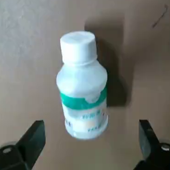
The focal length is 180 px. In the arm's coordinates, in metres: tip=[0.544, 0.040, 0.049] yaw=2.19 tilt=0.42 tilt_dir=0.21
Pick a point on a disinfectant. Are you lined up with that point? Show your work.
Disinfectant: pixel (83, 88)
Going straight down, the gripper lands at: (94, 117)
Error right in the image ≈ -0.008 m
Error up in the image ≈ 0.032 m
Image right, in the arm's axes = (cos(yaw), sin(yaw)) = (cos(2.19), sin(2.19)) = (-0.580, 0.814)
Image up, in the arm's axes = (-sin(yaw), cos(yaw)) = (-0.814, -0.580)
Move = error right × image right + error up × image up = -0.008 × (-0.580, 0.814) + 0.032 × (-0.814, -0.580) = (-0.021, -0.025) m
New position = tip + move = (0.544, 0.040) + (-0.021, -0.025) = (0.523, 0.015) m
Length of the move = √((-0.021)² + (-0.025)²) = 0.033 m
Lined up (within 0.02 m)? 0.033 ≥ 0.02, so no
